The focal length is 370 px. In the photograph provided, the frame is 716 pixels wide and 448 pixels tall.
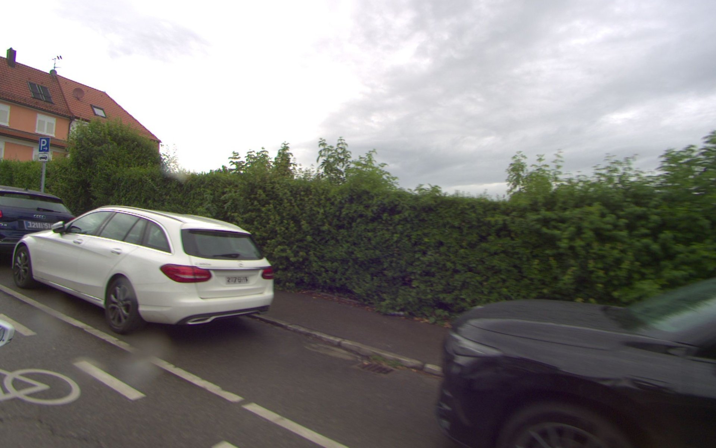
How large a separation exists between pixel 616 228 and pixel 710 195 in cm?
110

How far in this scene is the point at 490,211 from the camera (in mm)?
6223

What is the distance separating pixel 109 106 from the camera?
137ft

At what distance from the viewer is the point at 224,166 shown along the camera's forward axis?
45.6 m

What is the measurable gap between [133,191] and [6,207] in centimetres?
414

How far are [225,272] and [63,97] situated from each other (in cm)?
4582

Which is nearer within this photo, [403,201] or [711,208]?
[711,208]

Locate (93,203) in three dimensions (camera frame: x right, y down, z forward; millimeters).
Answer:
(-9215, -1015, 12745)

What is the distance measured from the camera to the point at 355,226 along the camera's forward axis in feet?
24.4

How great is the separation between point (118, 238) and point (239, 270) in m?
1.67

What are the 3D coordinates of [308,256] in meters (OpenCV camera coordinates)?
(-1.10, 0.47, 7.93)

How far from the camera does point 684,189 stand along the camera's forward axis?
4.82 meters

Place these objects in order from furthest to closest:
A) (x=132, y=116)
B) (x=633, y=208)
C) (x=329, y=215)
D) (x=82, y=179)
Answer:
(x=132, y=116) > (x=82, y=179) > (x=329, y=215) > (x=633, y=208)

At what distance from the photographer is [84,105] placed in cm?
3880

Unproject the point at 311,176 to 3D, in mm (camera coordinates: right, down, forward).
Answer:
(-1057, -1213, 8129)

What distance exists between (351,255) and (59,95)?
44736 mm

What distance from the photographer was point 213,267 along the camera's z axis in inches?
169

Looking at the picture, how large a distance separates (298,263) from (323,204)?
54.3 inches

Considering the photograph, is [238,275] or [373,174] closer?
[238,275]

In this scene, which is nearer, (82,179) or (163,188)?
(163,188)

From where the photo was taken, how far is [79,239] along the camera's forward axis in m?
4.98

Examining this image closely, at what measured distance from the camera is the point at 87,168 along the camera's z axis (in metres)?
12.1

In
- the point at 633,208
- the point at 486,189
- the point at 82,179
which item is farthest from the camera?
the point at 82,179
